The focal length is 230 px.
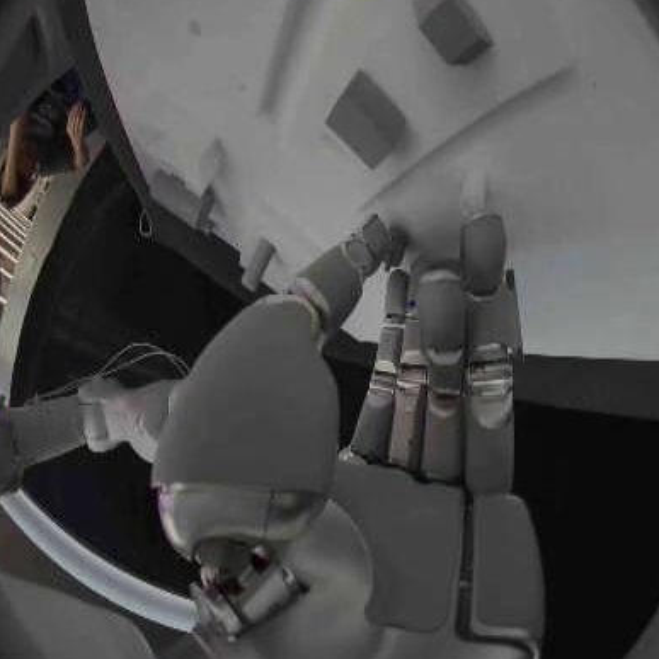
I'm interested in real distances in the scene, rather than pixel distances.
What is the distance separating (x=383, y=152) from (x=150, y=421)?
37.6 centimetres

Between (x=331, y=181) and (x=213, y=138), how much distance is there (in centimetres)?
8.8

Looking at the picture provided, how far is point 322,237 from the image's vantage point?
0.17m

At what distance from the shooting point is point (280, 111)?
0.09 meters

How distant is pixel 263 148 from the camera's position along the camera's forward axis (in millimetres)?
120

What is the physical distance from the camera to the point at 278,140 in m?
0.11

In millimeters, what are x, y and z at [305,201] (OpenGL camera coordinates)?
(-16, 67, -144)

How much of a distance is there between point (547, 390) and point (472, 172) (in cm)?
23.4

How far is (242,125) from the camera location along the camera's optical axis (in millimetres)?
108

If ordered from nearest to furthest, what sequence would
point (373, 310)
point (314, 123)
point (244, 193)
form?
point (314, 123) < point (244, 193) < point (373, 310)

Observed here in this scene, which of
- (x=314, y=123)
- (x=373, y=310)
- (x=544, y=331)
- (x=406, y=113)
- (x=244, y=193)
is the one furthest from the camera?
(x=373, y=310)

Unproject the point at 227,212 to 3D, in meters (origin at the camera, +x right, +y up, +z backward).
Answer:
(-0.103, 0.094, -0.210)

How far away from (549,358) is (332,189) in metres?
0.20

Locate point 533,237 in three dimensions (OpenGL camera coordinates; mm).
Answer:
(94, 34, -78)

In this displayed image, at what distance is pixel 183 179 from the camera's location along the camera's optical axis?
168mm

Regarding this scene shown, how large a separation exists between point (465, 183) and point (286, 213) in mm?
126

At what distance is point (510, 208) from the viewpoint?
0.08 metres

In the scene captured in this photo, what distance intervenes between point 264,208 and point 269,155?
4.6cm

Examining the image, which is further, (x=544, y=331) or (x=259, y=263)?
(x=259, y=263)

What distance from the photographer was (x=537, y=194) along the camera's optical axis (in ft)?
0.21

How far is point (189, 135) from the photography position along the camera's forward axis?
0.12 m

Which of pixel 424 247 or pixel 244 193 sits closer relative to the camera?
pixel 424 247

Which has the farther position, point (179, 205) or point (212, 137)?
point (179, 205)
